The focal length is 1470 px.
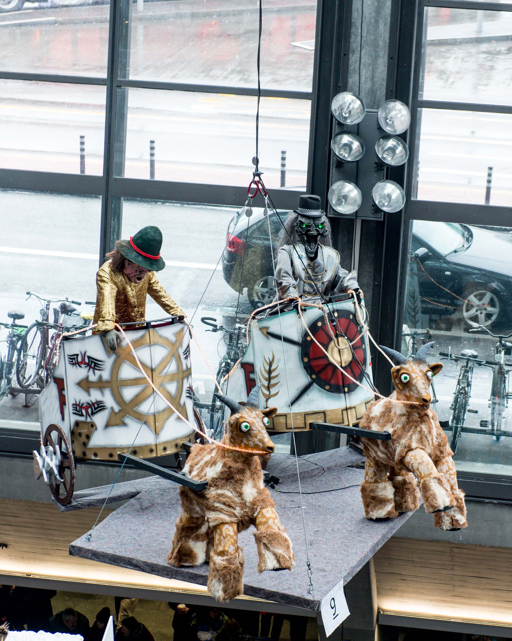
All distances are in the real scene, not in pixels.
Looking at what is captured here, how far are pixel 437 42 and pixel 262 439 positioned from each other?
6538mm

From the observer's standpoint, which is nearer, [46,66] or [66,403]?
[66,403]

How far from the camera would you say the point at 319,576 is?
6.29 meters

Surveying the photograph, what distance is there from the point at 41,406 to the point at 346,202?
340 cm

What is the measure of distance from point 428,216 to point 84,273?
3.00m

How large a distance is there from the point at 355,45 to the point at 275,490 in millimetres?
4429

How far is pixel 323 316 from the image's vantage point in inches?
342

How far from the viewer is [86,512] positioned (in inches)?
508

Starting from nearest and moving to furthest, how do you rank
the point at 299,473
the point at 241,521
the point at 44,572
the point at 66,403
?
the point at 241,521 < the point at 66,403 < the point at 299,473 < the point at 44,572

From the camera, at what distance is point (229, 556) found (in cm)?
599

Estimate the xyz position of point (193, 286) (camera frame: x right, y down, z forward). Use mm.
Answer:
(-539, -294, 12648)

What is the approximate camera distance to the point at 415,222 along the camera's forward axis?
40.2 ft

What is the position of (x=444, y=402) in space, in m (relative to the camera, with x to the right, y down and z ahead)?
(1.59, 0.69, 12.38)

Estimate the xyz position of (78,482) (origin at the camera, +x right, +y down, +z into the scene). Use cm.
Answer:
(-150, 137, 1245)

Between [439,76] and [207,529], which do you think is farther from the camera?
[439,76]

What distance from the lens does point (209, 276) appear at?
12625 mm

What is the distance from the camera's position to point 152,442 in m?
8.01

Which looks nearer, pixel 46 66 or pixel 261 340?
pixel 261 340

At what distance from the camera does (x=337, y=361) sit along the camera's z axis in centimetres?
874

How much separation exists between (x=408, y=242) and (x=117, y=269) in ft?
14.6

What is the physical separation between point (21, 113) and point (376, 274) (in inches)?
132

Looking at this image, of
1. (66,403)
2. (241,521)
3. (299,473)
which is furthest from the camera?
(299,473)

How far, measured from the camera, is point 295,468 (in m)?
9.66
